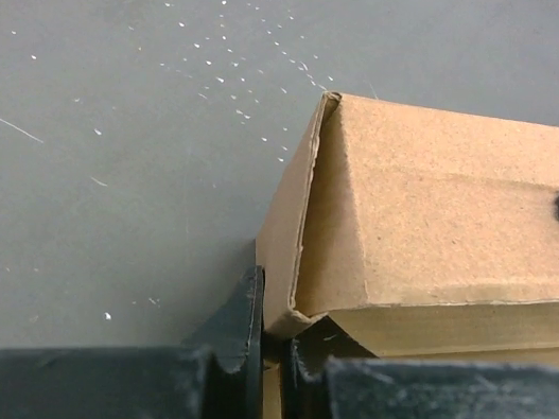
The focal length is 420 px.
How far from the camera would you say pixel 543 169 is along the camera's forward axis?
97mm

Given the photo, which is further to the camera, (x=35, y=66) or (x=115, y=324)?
(x=35, y=66)

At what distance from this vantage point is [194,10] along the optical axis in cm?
22.0

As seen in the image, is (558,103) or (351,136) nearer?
(351,136)

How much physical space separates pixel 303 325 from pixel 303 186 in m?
0.030

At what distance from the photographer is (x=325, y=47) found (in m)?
0.233

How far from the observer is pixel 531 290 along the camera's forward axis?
7.6 centimetres

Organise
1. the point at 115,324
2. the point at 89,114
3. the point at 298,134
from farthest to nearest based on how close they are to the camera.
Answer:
the point at 298,134
the point at 89,114
the point at 115,324

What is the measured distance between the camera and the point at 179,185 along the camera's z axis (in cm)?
17.3

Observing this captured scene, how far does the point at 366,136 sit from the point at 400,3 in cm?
22.2

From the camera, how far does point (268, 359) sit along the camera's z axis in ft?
0.332

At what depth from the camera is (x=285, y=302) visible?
8.5cm

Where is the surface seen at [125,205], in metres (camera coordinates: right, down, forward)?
(-0.061, -0.002, 0.163)

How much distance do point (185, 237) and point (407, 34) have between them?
190mm

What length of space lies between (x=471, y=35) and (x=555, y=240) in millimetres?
234

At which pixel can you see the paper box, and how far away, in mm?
(435, 212), 82 mm

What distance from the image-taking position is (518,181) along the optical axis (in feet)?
0.304

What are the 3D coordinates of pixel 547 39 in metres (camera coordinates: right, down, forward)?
(0.188, -0.119, 0.296)
